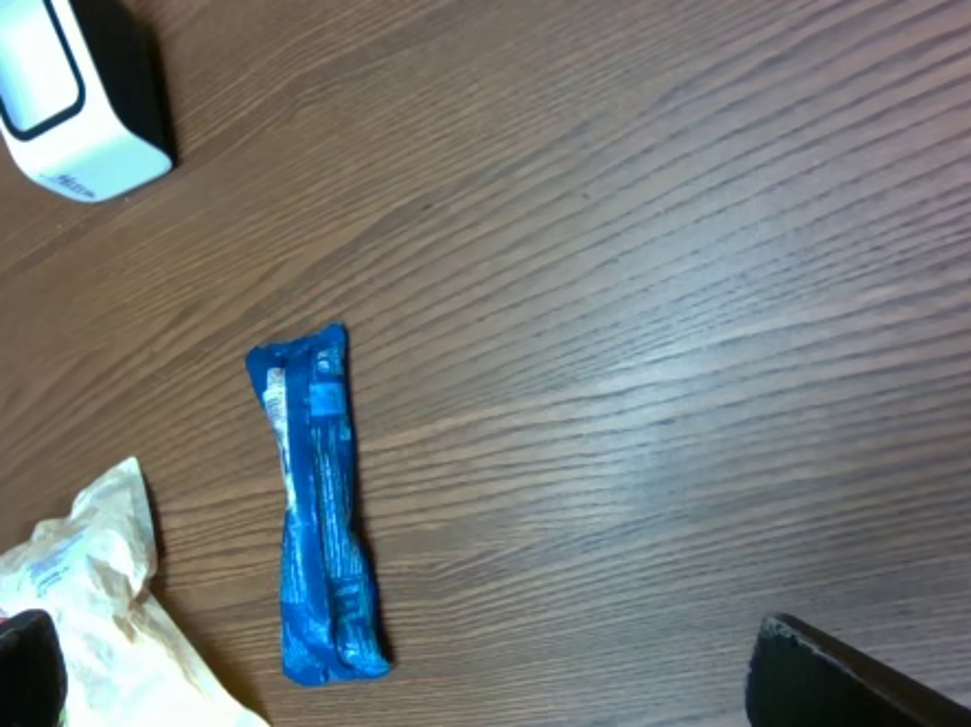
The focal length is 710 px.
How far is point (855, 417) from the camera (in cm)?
29.8
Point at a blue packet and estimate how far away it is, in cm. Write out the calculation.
Pixel: (332, 653)
Opposite edges: (294, 340), (338, 679)
Apparent size = sqrt((338 - 294)**2 + (679 - 340)**2) = 342 px
True size ~ 19.5 cm
Depth = focal length * true size / apparent size = 710 * 19.5 / 342 = 40.5 cm
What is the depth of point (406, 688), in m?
0.394
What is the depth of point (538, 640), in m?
0.361
